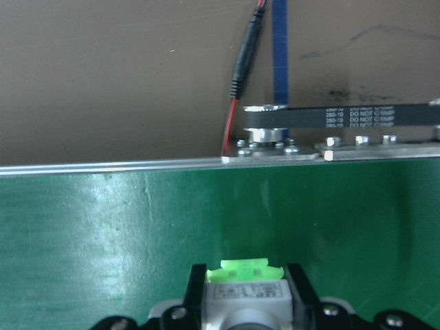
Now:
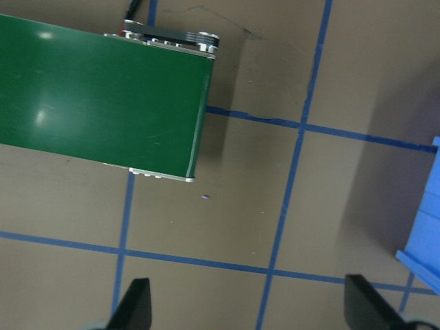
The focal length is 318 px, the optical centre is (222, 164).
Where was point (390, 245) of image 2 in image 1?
out of view
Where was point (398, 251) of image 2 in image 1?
out of view
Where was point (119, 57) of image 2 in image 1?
[272, 202]
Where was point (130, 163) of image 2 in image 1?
out of view
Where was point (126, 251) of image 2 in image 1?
out of view
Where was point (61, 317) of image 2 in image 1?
out of view
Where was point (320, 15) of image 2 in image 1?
out of view
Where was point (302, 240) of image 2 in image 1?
out of view
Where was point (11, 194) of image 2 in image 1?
out of view
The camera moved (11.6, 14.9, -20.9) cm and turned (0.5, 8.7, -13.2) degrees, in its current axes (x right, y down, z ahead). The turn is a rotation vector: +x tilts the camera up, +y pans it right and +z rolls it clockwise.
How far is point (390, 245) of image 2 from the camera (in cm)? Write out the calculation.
Same point in image 1: out of view, so can't triangulate
Depth ≈ 51.9 cm
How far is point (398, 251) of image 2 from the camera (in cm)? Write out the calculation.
Same point in image 1: out of view, so can't triangulate
Depth ≈ 51.5 cm
